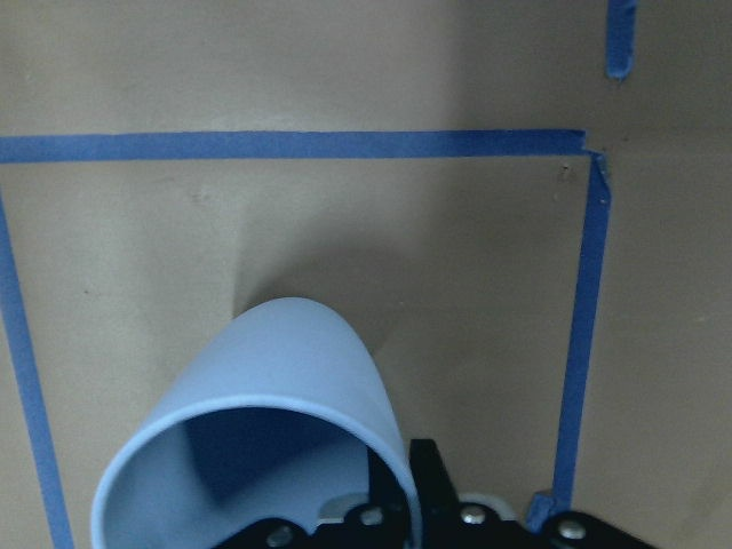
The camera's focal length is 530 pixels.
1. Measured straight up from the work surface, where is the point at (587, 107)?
approx. 0.0 cm
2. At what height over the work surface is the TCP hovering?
approx. 7.2 cm
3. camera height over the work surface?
approx. 20.7 cm
